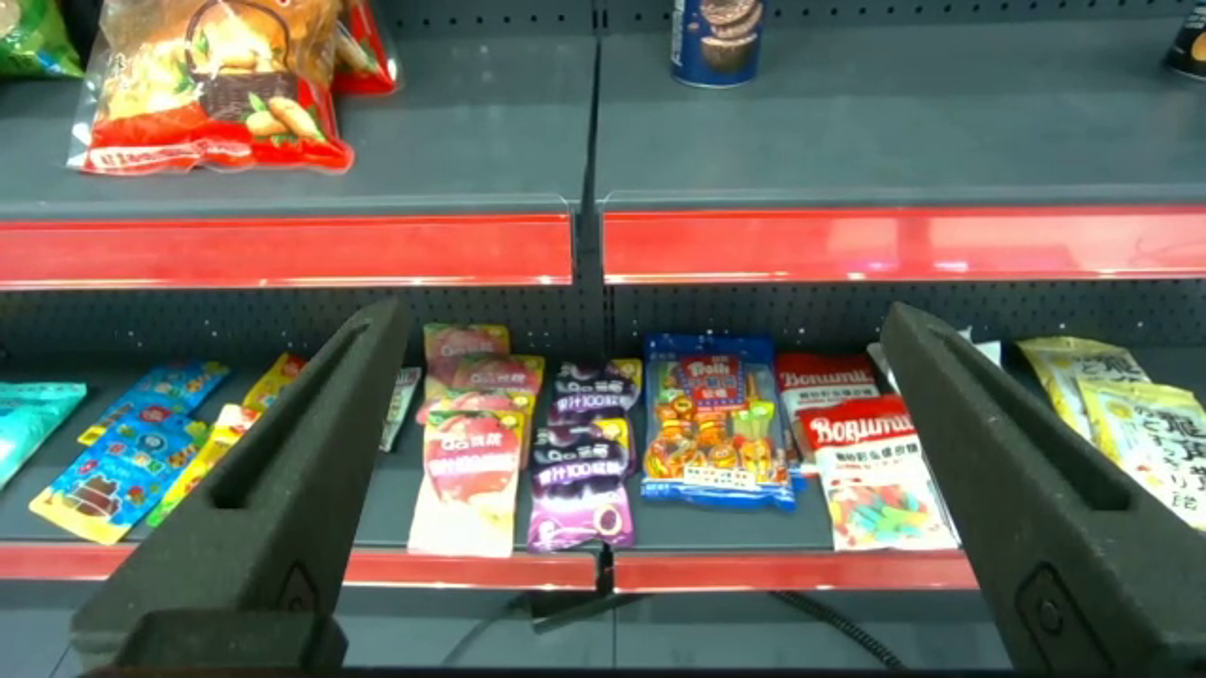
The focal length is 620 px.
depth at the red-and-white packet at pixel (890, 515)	632 mm
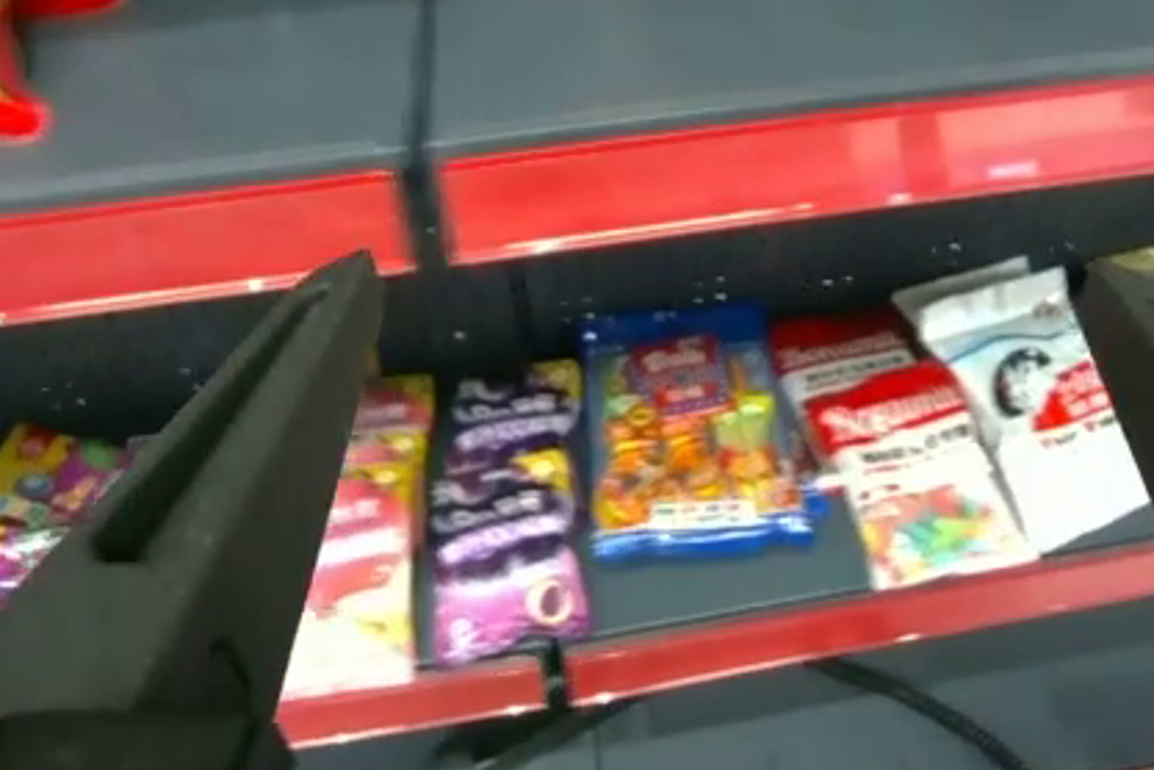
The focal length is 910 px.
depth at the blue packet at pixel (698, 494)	669 mm
